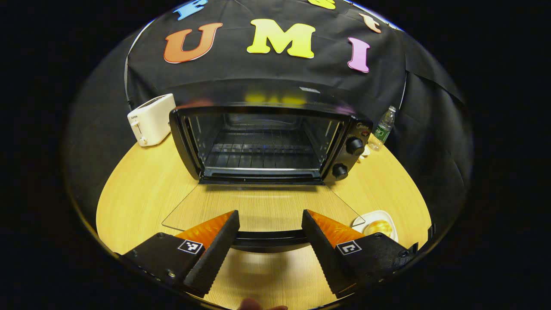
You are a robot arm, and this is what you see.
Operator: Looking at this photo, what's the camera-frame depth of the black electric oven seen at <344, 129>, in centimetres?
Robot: Maybe 20.2 centimetres.
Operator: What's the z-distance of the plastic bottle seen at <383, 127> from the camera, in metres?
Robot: I'd say 0.384 metres.
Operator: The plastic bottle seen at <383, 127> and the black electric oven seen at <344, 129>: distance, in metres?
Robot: roughly 0.351 metres
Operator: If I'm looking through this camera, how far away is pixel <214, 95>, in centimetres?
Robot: Maybe 20.4 centimetres.
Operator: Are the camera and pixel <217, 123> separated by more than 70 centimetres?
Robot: no
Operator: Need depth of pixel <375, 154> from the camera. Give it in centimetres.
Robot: The camera is 43.4 centimetres from pixel <375, 154>.
